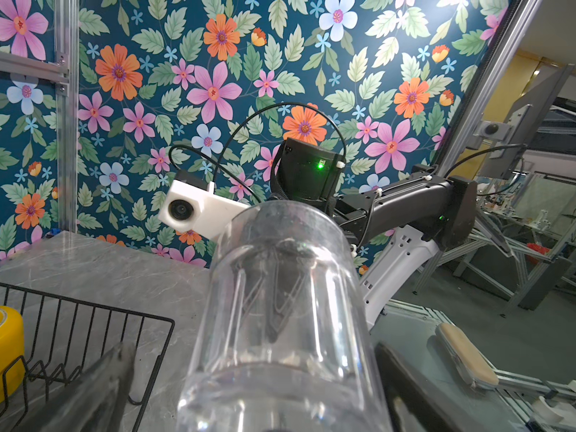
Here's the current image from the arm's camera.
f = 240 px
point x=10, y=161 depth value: 0.45 m.
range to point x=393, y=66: 0.66 m.
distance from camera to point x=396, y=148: 0.73 m.
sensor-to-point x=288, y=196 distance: 0.28 m.
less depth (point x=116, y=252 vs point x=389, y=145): Point x=116, y=252.
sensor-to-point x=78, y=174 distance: 0.63 m.
